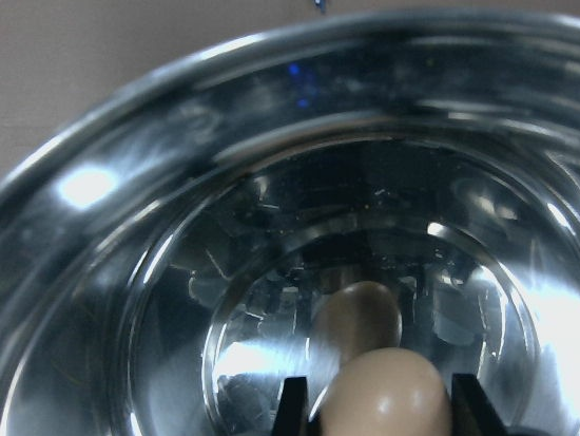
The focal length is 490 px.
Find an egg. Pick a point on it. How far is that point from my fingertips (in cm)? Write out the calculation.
Where the fingertips would meet: pixel (378, 405), depth ≈ 16.0 cm
Egg: pixel (383, 418), depth ≈ 13.4 cm
Forward = object depth − fingertip depth = 13.4 − 16.0 = -2.6 cm
Right of the fingertips ≈ -0.1 cm
Down from the fingertips ≈ -0.6 cm
Distance = √(forward² + right² + down²) = √((-2.6)² + (-0.1)² + (-0.6)²) = 2.7 cm
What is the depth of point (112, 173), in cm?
8.5
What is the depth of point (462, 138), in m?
0.156
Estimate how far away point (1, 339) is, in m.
0.108
